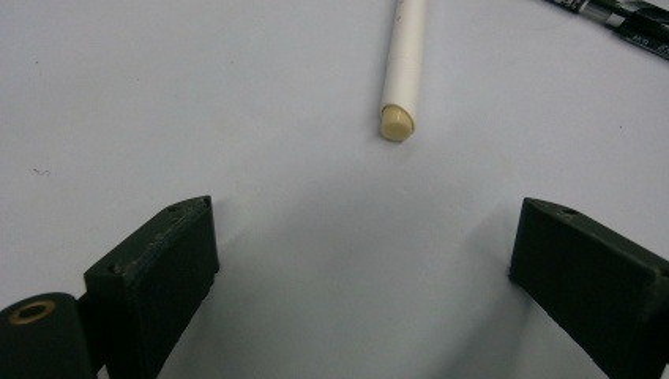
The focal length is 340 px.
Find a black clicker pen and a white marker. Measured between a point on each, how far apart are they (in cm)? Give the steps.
Black clicker pen: at (638, 19), depth ≈ 14.0 cm
White marker: at (403, 65), depth ≈ 12.7 cm
Offset in the image plane ≈ 10.2 cm
Depth offset = 14.0 − 12.7 = 1.3 cm
Straight-line distance = √(offset in the image plane² + depth offset²) = √(10.2² + 1.3²) = 10.3 cm
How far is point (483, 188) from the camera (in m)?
0.12
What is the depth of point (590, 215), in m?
0.11
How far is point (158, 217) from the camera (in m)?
0.07
